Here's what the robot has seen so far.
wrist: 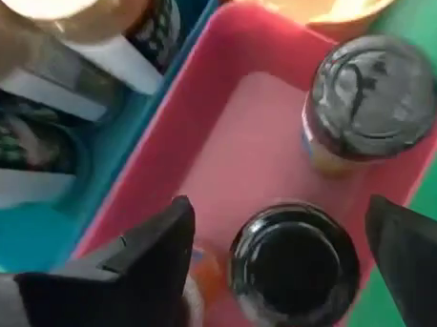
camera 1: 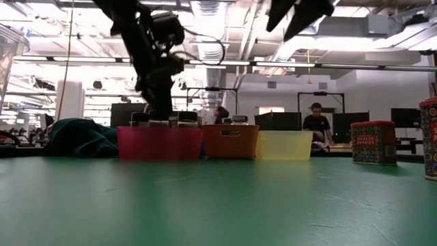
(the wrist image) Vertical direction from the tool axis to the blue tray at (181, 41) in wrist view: up
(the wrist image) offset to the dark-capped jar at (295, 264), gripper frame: right 4mm / down 10mm / back 16mm
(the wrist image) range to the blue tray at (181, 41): 178mm
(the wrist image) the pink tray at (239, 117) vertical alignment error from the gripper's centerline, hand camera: up 8mm
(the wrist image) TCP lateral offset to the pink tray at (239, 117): left 18mm
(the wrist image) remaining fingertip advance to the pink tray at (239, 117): 117mm
